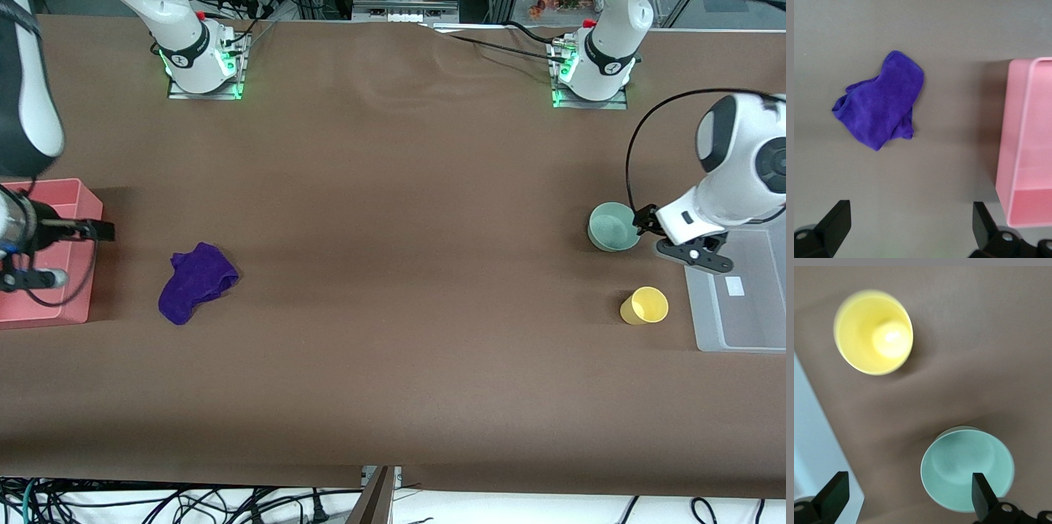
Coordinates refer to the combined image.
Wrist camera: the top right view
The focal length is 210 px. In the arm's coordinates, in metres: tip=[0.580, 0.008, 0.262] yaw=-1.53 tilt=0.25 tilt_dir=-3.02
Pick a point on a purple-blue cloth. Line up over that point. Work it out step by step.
Purple-blue cloth: at (880, 102)
Spot straight below the gripper: (917, 111)
Error right in the picture ≈ -0.065 m
Error up in the picture ≈ 0.027 m
Picture right, in the arm's axes = (cos(yaw), sin(yaw)) = (cos(-1.53), sin(-1.53)) = (0.041, -0.999)
Picture up, in the arm's axes = (-sin(yaw), cos(yaw)) = (0.999, 0.041)
Move = error right * picture right + error up * picture up = -0.065 * (0.041, -0.999) + 0.027 * (0.999, 0.041) = (0.024, 0.066) m
Target = tip + move = (0.580, 0.008) + (0.024, 0.066) = (0.604, 0.074) m
Distance to move = sqrt(0.024^2 + 0.066^2) = 0.070 m
Lined up already (within 0.02 m)? 0.070 >= 0.02, so no
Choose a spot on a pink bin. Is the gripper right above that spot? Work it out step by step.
Pink bin: at (1049, 135)
Spot straight below the gripper: (917, 111)
Error right in the picture ≈ 0.283 m
Error up in the picture ≈ -0.059 m
Picture right, in the arm's axes = (cos(yaw), sin(yaw)) = (cos(-1.53), sin(-1.53)) = (0.041, -0.999)
Picture up, in the arm's axes = (-sin(yaw), cos(yaw)) = (0.999, 0.041)
Move = error right * picture right + error up * picture up = 0.283 * (0.041, -0.999) + (-0.059) * (0.999, 0.041) = (-0.047, -0.285) m
Target = tip + move = (0.580, 0.008) + (-0.047, -0.285) = (0.533, -0.277) m
Distance to move = sqrt((-0.047)^2 + (-0.285)^2) = 0.289 m
Lined up (within 0.02 m)? 0.289 >= 0.02, so no
